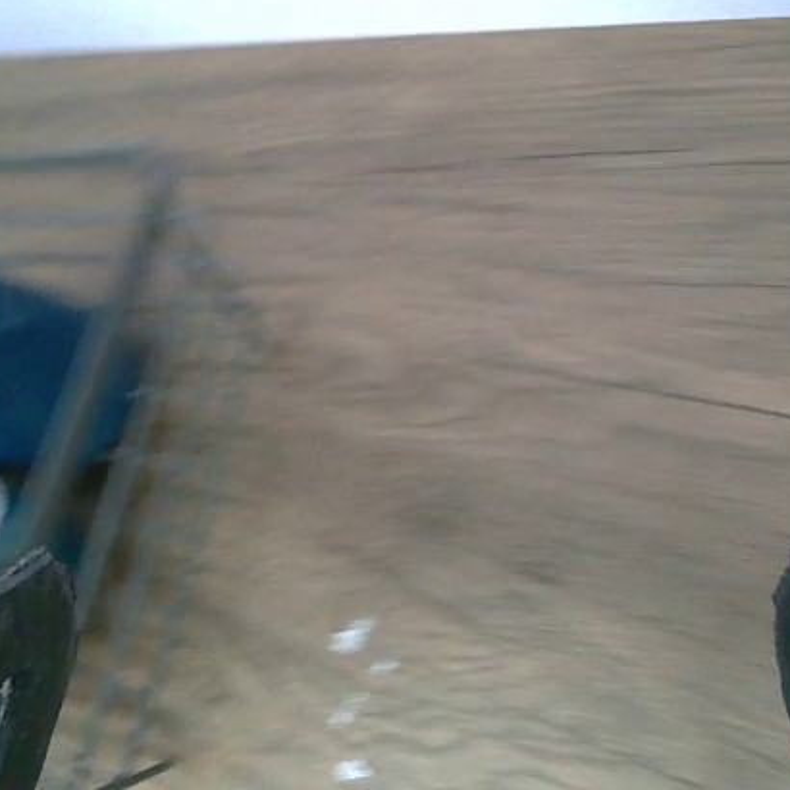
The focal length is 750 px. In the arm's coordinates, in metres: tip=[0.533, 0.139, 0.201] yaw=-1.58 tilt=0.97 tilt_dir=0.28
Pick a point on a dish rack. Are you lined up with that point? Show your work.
Dish rack: at (97, 230)
Spot straight below the gripper: (642, 665)
Offset right in the image ~ -0.286 m
Offset up in the image ~ 0.243 m
Image right, in the arm's axes = (cos(yaw), sin(yaw)) = (cos(-1.58), sin(-1.58)) = (-0.009, -1.000)
Image up, in the arm's axes = (-sin(yaw), cos(yaw)) = (1.000, -0.009)
Move = offset right * image right + offset up * image up = -0.286 * (-0.009, -1.000) + 0.243 * (1.000, -0.009) = (0.246, 0.284) m
Target = tip + move = (0.533, 0.139) + (0.246, 0.284) = (0.779, 0.423) m
Distance to move = sqrt(0.246**2 + 0.284**2) = 0.376 m
Lined up (within 0.02 m)? 0.376 >= 0.02, so no
